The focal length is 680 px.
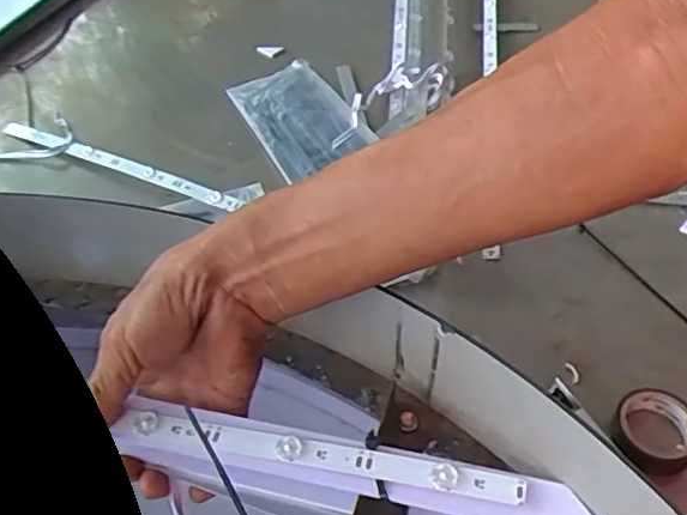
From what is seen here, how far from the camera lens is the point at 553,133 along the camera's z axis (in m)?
0.282

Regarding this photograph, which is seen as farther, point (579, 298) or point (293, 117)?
point (293, 117)

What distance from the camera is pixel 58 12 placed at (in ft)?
2.758

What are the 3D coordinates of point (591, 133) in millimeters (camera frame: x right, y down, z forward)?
(102, -51, 277)

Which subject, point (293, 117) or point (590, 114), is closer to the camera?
point (590, 114)

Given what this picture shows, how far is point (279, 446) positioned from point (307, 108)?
421 millimetres

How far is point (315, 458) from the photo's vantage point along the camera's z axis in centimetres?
33.4

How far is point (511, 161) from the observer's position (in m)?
0.290

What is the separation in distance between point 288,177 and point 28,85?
0.340 metres

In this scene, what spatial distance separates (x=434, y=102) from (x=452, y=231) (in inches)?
16.23

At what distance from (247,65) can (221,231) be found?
1.567ft

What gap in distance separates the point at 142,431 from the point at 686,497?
0.340 meters

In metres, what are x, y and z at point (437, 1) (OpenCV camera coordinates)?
(0.116, -0.317, 0.842)

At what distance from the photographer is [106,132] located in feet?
2.154

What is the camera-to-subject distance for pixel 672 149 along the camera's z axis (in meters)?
0.273

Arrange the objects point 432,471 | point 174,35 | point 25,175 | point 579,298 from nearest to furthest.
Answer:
1. point 432,471
2. point 579,298
3. point 25,175
4. point 174,35

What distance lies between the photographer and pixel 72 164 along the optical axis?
0.654 metres

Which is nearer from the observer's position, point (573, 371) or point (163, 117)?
point (573, 371)

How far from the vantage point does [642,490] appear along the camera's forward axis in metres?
0.277

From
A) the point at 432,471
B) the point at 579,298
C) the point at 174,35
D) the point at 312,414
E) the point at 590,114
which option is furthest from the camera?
the point at 174,35

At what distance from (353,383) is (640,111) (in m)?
0.215

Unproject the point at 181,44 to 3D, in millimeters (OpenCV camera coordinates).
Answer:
(-188, -247, 795)

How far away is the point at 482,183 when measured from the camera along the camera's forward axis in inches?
11.67
